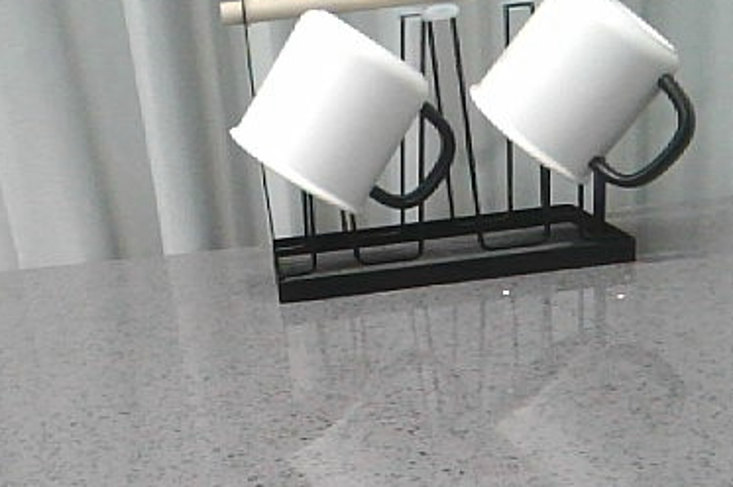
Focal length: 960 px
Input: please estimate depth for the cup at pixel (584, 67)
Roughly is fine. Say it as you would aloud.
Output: Fifty-four centimetres.
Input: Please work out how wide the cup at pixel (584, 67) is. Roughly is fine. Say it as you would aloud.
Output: Twelve centimetres.
